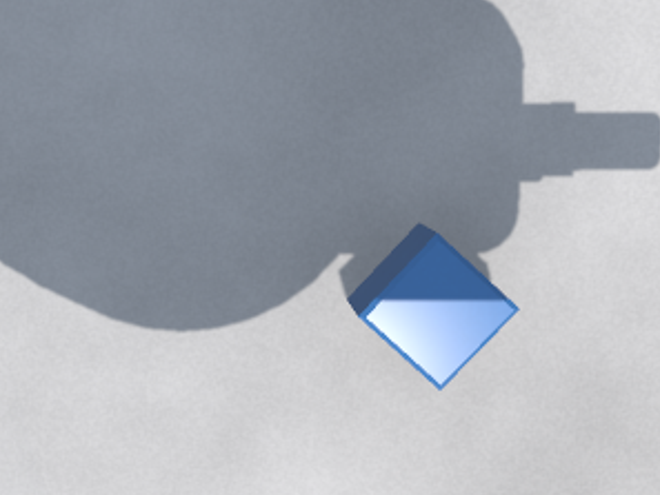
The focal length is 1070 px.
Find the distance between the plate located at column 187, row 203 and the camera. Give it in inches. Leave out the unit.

7.3

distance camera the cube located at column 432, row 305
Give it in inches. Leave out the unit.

6.8

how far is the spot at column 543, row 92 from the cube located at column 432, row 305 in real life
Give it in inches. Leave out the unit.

1.7

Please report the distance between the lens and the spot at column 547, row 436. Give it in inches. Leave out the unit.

7.7

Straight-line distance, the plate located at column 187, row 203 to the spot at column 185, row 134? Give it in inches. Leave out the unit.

0.5

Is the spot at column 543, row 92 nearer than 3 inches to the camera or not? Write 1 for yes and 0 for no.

0

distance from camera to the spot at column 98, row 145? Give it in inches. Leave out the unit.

7.2

